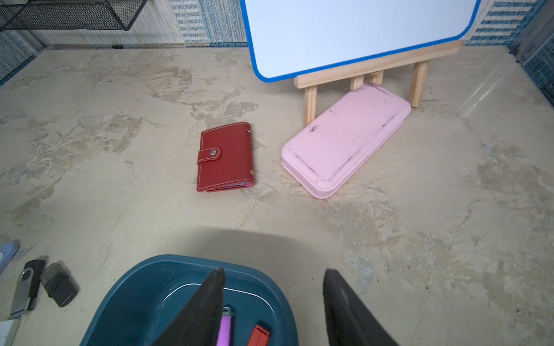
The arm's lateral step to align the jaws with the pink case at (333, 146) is 7.9cm right.
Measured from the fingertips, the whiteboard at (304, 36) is 25.3cm away.
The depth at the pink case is 26.5cm.
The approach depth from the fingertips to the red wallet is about 18.8cm.
